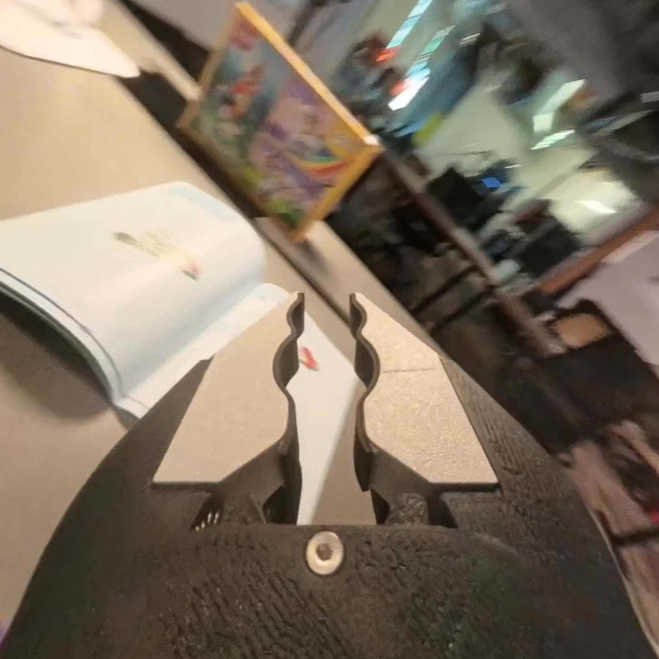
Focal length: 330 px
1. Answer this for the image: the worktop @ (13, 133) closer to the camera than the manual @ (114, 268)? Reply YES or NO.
NO
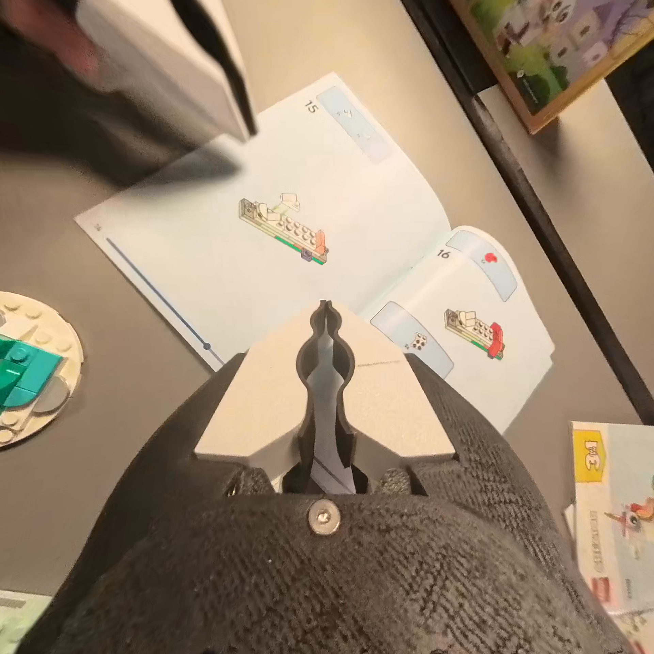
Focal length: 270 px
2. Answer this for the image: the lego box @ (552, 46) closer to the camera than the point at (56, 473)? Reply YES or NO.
NO
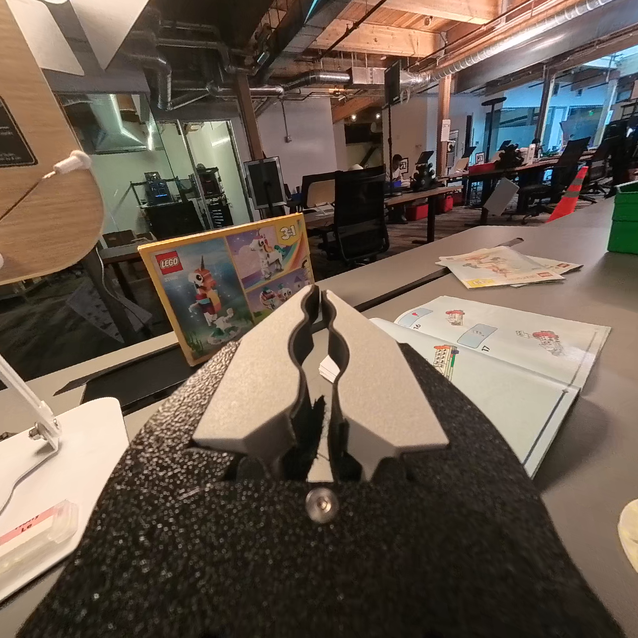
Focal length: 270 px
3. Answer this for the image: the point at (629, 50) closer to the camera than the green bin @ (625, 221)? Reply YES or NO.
NO
